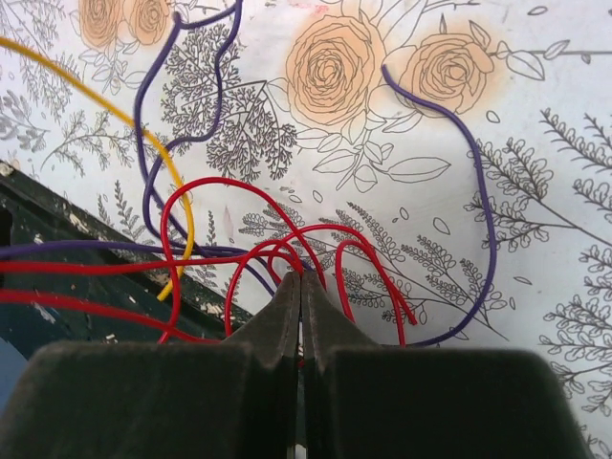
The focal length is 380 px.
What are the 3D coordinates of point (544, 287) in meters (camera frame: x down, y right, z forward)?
(0.016, 0.072, 0.112)

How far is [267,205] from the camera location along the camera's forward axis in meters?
0.160

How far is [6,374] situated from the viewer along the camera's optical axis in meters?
0.321

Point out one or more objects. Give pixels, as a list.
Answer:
- red cable (222, 182)

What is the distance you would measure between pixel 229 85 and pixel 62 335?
219 mm

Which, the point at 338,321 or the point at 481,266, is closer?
the point at 338,321

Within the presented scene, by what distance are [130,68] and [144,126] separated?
0.031 meters

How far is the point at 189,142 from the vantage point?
178 mm

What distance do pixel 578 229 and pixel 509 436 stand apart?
0.329 feet

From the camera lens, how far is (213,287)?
0.595 ft

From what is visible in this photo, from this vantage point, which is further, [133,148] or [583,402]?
[133,148]

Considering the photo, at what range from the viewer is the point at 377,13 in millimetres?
127

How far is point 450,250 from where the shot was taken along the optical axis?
0.408 ft

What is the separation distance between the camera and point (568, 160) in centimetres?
10.5

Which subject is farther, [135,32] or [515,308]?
[135,32]

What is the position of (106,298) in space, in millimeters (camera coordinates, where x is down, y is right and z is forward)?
(41, -127, 237)

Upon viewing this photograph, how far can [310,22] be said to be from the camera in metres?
0.139

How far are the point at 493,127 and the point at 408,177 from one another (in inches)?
1.17
